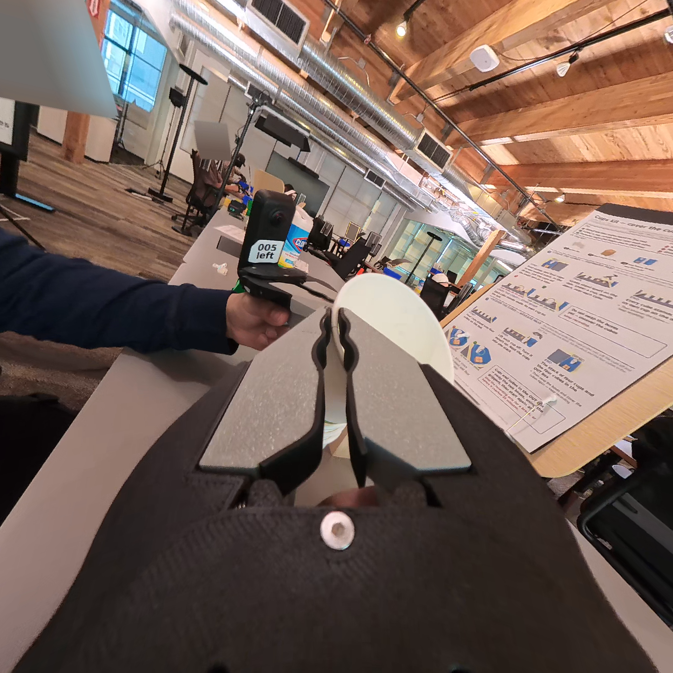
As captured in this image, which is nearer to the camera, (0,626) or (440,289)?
(0,626)

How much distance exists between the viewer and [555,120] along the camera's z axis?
3.258m

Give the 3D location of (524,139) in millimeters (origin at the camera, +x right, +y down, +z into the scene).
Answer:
(2428, -2541, 3639)

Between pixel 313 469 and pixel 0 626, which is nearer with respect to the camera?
pixel 313 469

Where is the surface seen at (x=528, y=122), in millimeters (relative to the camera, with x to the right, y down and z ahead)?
(2422, -2705, 3569)

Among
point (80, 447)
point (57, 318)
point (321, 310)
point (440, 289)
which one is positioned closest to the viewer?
point (321, 310)

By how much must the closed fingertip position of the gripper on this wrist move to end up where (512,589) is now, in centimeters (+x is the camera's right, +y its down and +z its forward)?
(2.8, 5.3, -10.9)

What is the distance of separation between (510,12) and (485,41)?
22.9cm

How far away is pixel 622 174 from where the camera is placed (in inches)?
143.34

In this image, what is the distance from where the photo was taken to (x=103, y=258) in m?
2.144

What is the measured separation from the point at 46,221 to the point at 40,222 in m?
0.073

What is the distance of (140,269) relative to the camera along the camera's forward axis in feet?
7.453

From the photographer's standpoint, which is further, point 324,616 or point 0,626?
point 0,626

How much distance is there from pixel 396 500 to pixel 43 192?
3.989 metres

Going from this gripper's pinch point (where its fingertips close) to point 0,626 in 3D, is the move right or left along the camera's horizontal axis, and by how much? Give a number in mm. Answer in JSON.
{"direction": "left", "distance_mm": 168}

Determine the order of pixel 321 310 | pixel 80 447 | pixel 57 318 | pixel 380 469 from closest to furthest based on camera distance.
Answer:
pixel 380 469, pixel 321 310, pixel 80 447, pixel 57 318

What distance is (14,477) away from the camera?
319 mm

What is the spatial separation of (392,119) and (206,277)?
4862 millimetres

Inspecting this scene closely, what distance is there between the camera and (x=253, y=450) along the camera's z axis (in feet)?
0.221

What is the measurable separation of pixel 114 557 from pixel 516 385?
51.3 cm

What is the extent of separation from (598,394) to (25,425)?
75.4 cm

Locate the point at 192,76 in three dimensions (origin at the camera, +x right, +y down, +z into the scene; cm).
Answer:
(-207.0, -374.9, 407.3)

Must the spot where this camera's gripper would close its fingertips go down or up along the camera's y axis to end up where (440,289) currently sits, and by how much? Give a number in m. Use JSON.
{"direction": "up", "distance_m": 0.488}

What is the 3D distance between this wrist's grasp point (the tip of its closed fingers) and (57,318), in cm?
35.1

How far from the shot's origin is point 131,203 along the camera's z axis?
12.093 feet

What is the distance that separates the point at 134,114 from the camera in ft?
16.260

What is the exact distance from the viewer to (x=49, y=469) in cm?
20.7
